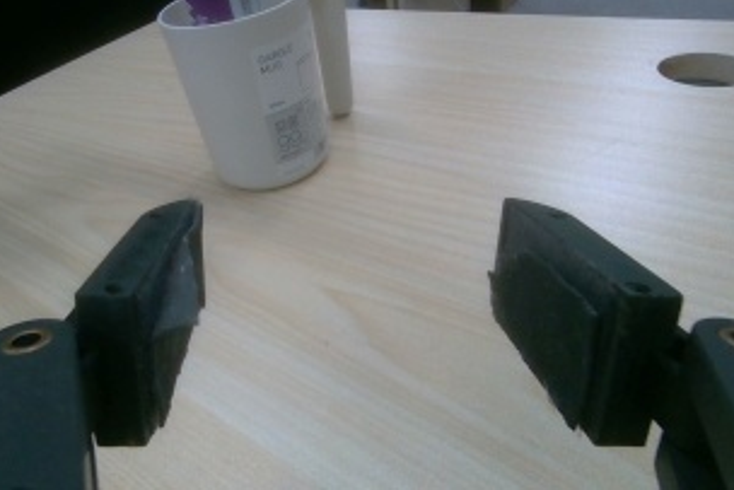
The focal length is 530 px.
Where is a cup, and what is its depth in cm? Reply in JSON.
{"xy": [247, 61], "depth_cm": 24.3}
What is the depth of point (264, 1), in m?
0.29
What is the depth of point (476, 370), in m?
0.18
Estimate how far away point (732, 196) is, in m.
0.23
